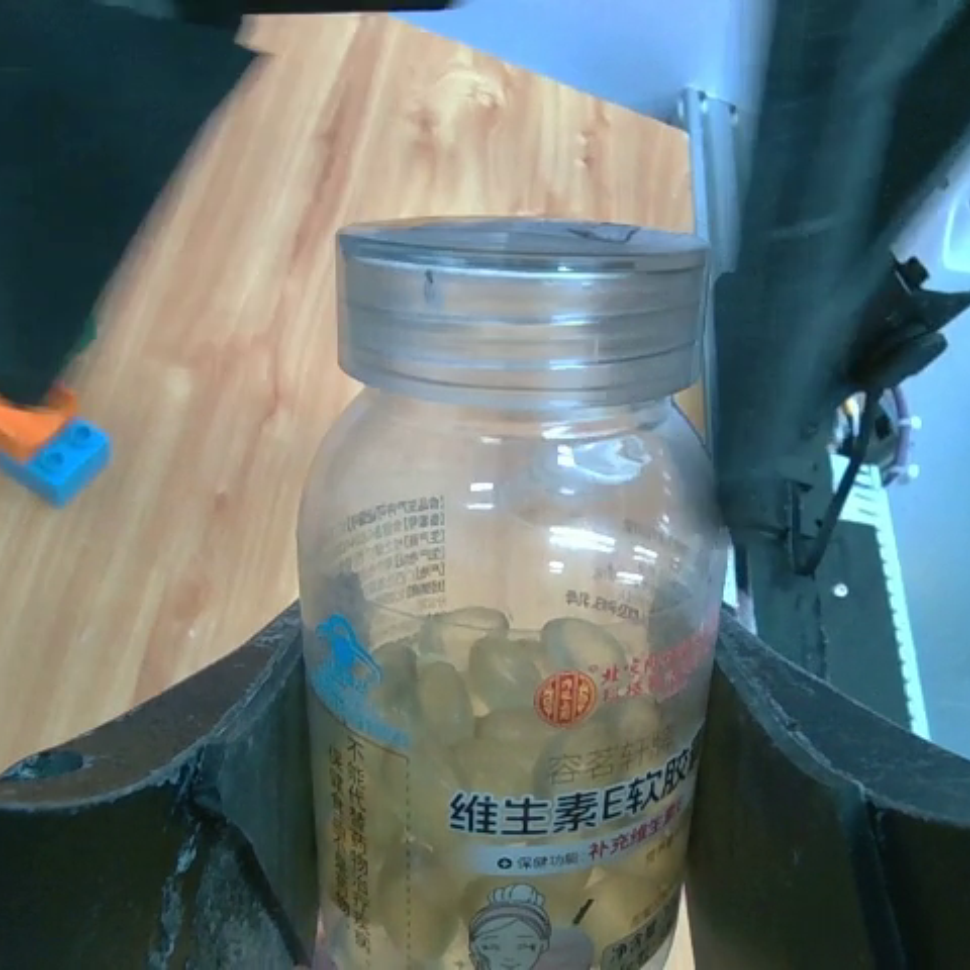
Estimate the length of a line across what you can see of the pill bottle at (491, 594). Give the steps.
True size ≈ 4.6 cm
Edge pixels: (302, 594), (720, 594)
Size in pixels = 720 - 302 = 418 px
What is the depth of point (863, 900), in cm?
6.5
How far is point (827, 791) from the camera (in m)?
0.072
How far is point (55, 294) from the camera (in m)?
0.114
